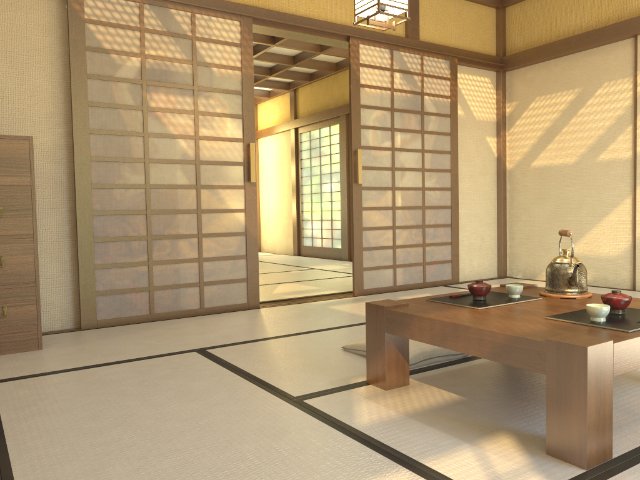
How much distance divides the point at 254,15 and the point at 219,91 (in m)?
0.71

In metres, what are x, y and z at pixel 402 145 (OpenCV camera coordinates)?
(0.77, -0.88, 5.17)

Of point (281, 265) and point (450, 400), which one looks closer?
point (450, 400)

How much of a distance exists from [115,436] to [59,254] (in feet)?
7.15

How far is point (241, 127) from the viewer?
4.27 m

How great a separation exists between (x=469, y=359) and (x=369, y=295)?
219cm

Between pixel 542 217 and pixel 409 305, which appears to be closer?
pixel 409 305

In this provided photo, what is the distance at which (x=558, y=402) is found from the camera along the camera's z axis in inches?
63.5

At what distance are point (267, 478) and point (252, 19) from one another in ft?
12.1

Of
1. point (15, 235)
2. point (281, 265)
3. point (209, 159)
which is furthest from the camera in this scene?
point (281, 265)

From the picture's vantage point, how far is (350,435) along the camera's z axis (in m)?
1.82

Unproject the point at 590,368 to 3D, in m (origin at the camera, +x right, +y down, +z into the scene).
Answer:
(0.75, 0.36, 1.54)

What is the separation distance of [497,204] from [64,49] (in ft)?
14.5

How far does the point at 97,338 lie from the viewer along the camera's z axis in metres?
3.38

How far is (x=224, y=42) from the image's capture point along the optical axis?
4.16m

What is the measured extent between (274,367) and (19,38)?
8.80 feet

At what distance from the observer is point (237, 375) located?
2.53 meters

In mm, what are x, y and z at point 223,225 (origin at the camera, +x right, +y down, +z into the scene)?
(-734, -112, 4212)

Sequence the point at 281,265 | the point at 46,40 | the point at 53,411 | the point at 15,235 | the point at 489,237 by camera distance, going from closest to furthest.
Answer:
the point at 53,411, the point at 15,235, the point at 46,40, the point at 489,237, the point at 281,265

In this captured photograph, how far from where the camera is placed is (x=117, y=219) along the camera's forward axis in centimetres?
379

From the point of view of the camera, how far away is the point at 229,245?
4245mm

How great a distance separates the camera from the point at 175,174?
3995mm
